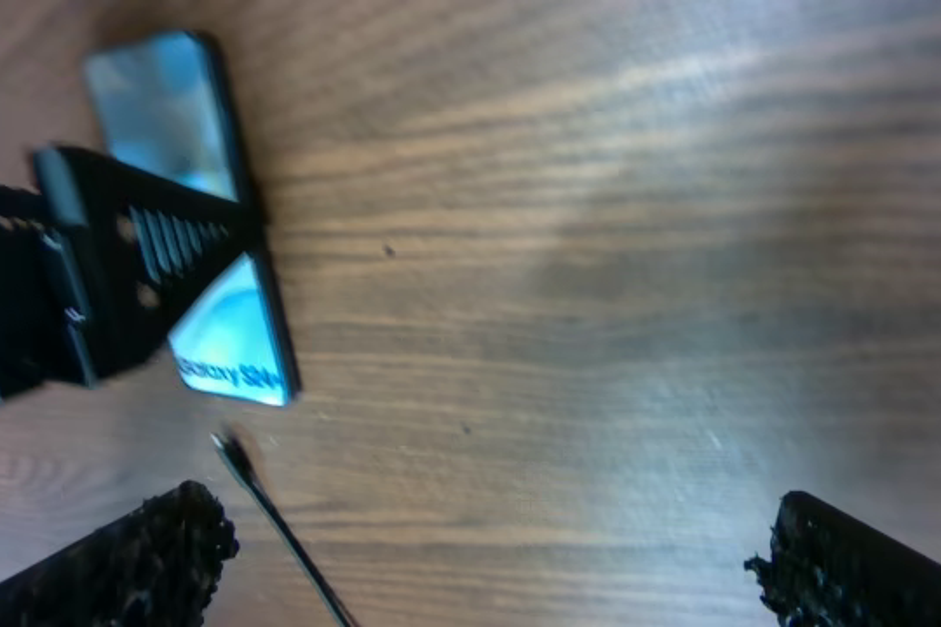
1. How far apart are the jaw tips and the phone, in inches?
8.9 inches.
